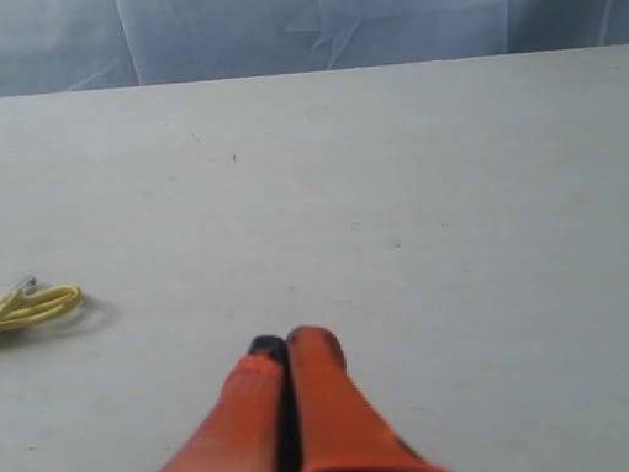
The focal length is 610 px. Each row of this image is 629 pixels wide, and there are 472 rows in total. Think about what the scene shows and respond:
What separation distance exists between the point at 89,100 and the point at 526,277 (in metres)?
0.497

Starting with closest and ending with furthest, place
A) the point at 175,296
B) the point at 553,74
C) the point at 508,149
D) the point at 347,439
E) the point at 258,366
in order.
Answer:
the point at 347,439 < the point at 258,366 < the point at 175,296 < the point at 508,149 < the point at 553,74

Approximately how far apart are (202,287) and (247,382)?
304mm

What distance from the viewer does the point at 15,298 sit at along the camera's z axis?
36.4 centimetres

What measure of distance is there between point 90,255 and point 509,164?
325 millimetres

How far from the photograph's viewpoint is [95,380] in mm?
339

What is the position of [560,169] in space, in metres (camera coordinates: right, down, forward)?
(0.185, -0.051, 0.471)

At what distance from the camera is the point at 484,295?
37.0cm

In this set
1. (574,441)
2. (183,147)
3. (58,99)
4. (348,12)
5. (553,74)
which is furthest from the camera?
(348,12)

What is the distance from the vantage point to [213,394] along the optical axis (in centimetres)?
32.5

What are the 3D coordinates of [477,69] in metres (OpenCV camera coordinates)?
(0.167, -0.170, 0.630)

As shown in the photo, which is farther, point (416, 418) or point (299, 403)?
point (416, 418)

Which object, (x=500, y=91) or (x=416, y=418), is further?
(x=500, y=91)

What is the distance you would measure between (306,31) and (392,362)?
52.3 centimetres

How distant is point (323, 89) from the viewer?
629 millimetres

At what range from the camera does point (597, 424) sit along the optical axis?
298 mm

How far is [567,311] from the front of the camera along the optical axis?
35.5 centimetres

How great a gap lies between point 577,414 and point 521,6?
22.39 inches

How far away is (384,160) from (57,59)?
1.676 feet

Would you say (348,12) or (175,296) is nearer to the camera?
(175,296)

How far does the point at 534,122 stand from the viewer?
53.2 cm

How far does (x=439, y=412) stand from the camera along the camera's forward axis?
308mm

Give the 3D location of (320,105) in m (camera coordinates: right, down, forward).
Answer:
(0.005, -0.129, 0.598)
